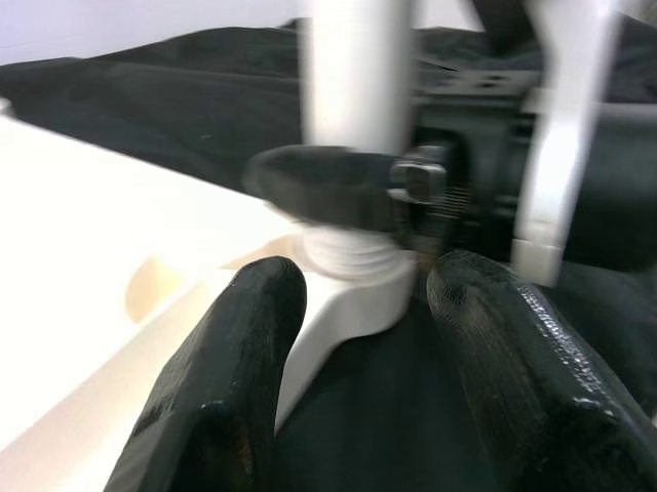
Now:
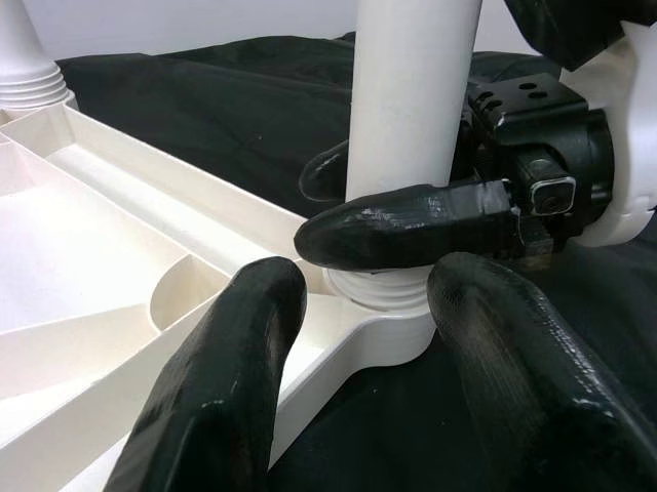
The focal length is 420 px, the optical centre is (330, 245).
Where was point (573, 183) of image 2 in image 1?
moved
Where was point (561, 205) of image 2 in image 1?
moved
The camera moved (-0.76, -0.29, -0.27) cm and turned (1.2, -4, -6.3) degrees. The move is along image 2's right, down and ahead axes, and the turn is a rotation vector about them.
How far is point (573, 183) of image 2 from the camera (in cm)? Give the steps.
In image 1: it moved, so can't triangulate
Estimated depth ~ 12.2 cm
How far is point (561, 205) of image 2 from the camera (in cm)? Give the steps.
In image 1: it moved, so can't triangulate
Estimated depth ~ 12.5 cm
